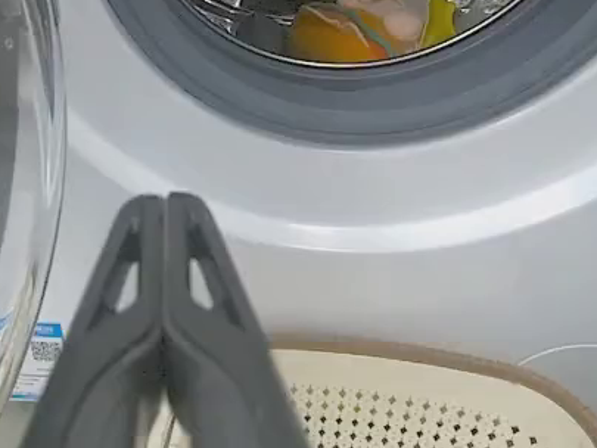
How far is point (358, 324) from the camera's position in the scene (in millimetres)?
585

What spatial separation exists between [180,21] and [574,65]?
24.3 cm

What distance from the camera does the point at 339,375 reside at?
23.33 inches

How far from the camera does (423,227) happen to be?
535mm

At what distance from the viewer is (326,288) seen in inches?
21.99

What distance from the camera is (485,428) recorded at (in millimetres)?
602

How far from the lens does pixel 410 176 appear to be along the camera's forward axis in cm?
51.4

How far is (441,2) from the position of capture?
69.3cm

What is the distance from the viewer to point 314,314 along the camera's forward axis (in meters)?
0.577

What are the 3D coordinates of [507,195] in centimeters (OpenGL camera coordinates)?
(14.1, 2.0, -52.4)

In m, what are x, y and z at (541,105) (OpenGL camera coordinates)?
(0.152, 0.076, -0.483)

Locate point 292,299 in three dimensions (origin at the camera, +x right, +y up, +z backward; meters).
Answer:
(-0.006, -0.059, -0.567)

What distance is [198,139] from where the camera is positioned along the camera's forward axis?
0.491 metres
